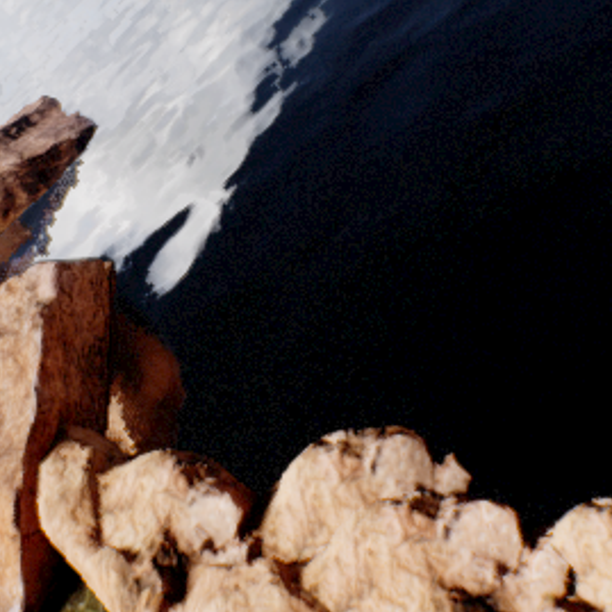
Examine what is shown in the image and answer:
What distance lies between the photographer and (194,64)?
2912 inches

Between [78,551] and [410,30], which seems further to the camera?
[410,30]

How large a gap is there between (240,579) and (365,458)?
285 inches

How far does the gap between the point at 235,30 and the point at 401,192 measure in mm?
38359

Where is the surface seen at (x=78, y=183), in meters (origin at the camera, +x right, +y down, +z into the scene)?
(-23.73, -12.78, 71.78)

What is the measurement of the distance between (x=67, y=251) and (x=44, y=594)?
109 ft

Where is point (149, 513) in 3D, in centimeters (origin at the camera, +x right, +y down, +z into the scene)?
(-765, 944, 3549)

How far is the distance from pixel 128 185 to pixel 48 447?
3117cm

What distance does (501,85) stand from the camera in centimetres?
4583

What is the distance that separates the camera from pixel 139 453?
4086cm

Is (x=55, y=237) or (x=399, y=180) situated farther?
(x=55, y=237)

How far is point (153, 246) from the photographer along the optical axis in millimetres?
56377

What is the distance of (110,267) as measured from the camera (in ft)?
175

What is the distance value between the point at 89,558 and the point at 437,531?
15942 mm

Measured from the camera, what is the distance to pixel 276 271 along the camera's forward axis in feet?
153

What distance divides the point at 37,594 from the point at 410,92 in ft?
125

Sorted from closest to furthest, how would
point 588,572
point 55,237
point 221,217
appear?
point 588,572
point 221,217
point 55,237

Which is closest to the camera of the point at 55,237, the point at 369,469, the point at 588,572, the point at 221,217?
the point at 588,572

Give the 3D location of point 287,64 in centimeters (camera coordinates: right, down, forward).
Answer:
(-174, -2148, 6248)

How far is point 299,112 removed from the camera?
186 ft

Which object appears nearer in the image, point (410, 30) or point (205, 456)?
point (205, 456)

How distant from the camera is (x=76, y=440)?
133 ft

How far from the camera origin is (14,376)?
4390 centimetres
